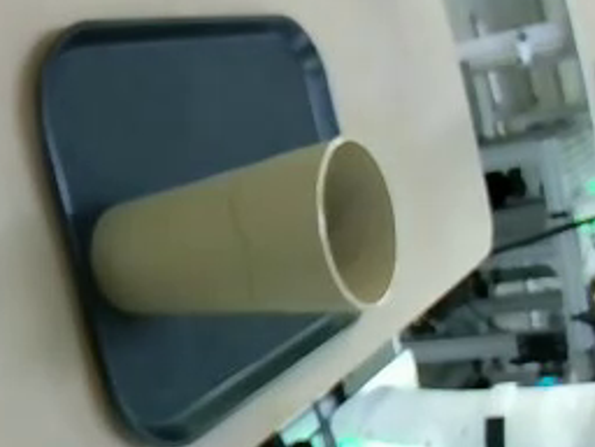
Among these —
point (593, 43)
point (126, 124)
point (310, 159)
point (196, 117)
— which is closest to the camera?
point (310, 159)

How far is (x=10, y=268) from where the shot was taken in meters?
0.424

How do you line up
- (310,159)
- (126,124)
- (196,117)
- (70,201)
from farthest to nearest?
1. (196,117)
2. (126,124)
3. (70,201)
4. (310,159)

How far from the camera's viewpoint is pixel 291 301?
41.2 centimetres

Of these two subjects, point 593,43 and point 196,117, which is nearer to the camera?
point 196,117

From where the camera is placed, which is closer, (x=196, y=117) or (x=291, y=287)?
(x=291, y=287)

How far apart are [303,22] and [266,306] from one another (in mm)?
383

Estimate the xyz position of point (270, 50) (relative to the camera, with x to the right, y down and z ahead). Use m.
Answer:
(-0.019, -0.140, 0.676)

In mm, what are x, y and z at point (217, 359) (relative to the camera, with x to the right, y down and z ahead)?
(-53, 91, 564)

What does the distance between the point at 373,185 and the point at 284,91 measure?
0.255 m

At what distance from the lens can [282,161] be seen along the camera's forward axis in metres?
0.410

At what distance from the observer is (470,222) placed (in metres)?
1.038

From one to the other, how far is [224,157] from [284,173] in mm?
206

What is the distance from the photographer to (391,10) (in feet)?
3.024

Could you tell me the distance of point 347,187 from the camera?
1.484 ft

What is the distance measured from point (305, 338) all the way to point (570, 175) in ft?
6.373

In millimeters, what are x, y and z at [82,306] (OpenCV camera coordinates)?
(-120, 46, 463)

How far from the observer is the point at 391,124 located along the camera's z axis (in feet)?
2.845

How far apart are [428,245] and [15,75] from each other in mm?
561

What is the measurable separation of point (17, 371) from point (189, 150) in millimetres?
208

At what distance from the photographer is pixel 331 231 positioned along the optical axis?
18.36 inches

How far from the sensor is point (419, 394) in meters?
1.022

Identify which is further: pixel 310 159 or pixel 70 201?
pixel 70 201
